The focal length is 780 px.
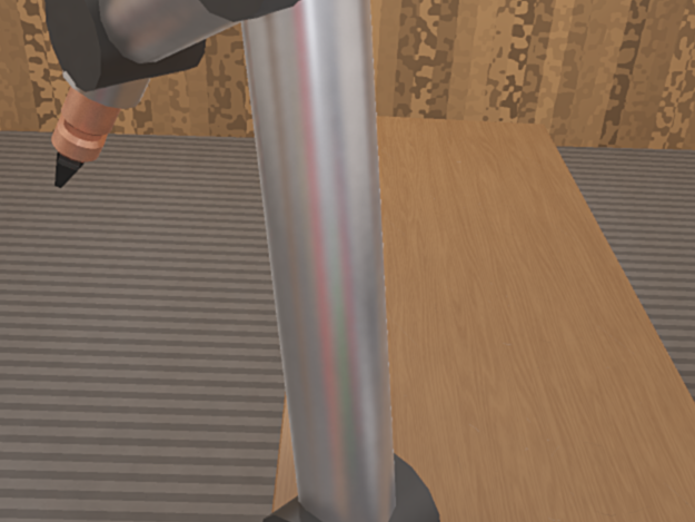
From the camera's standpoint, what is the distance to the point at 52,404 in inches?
80.92

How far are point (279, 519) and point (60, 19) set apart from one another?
0.506 metres

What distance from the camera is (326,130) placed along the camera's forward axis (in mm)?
482

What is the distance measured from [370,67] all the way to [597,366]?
0.686m

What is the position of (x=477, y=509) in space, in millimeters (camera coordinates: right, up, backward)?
(138, -264, -824)

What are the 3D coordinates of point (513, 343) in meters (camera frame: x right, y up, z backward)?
(0.229, -0.114, -1.072)

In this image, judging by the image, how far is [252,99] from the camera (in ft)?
1.639

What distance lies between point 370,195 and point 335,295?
72mm

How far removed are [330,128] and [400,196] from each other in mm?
961

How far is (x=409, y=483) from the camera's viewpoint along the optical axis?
664mm

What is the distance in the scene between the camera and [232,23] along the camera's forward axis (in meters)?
0.590

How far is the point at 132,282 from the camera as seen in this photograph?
2.551 meters

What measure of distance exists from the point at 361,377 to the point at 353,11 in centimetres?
25.3

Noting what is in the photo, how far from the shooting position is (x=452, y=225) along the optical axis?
4.431ft

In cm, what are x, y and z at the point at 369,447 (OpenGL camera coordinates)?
(1.7, -14.2, -59.3)

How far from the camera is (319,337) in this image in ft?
1.787

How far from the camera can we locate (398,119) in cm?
175.8

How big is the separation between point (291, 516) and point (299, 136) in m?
0.317
